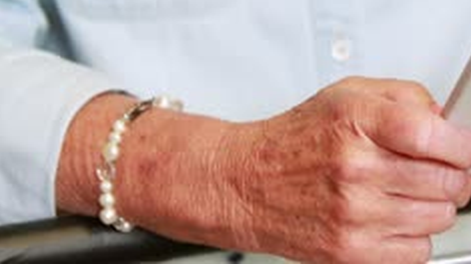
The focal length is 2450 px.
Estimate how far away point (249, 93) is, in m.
1.505
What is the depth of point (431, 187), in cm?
126.8
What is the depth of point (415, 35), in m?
1.525
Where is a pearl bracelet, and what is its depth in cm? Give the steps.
Pixel: (113, 159)
Opposite edges: (101, 221), (145, 101)
Size in the image = √((145 - 101)² + (221 - 101)²) = 128 px
Real size ≈ 6.9 cm
Depth = focal length × real size / size in the image = 2450 × 6.9 / 128 = 132.1 cm
